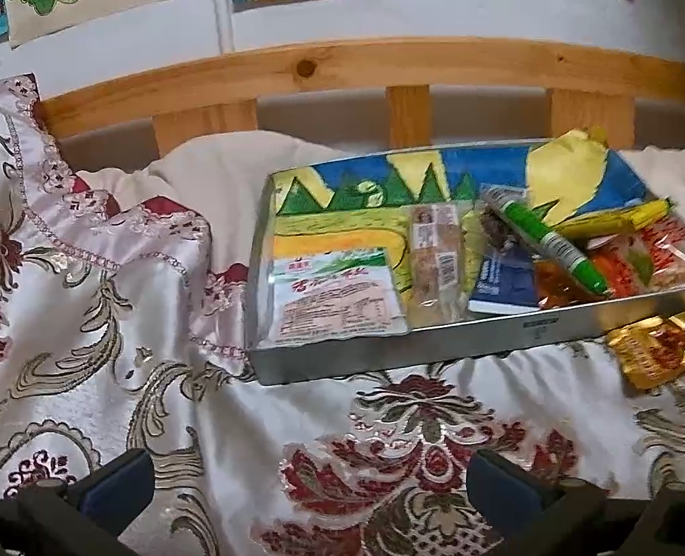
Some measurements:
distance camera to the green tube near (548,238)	12.4 inches.
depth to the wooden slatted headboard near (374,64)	18.9 inches.
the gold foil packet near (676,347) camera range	10.2 inches.
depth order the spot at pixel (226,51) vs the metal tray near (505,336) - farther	The spot at pixel (226,51).
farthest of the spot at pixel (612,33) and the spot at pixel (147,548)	The spot at pixel (612,33).
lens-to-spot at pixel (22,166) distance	14.9 inches.
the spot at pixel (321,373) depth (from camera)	11.6 inches.
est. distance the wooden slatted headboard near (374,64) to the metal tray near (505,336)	12.9 inches.
